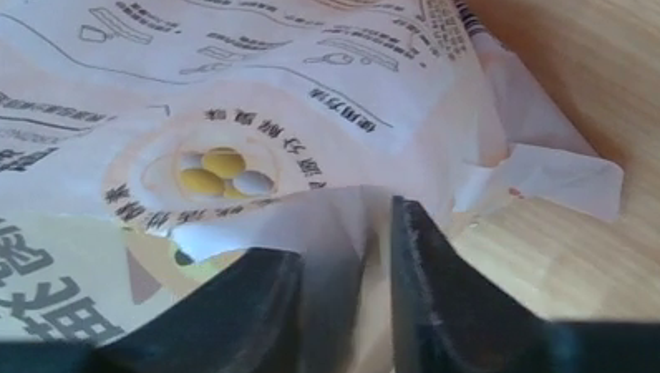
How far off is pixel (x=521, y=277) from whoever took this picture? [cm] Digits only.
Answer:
32.3
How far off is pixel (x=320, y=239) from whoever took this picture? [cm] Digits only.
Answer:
12.8
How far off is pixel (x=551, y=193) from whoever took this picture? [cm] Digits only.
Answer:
29.8
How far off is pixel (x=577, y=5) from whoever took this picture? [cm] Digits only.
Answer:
28.7
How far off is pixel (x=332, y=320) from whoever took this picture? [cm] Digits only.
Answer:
12.6
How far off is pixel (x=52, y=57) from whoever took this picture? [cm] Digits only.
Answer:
19.0
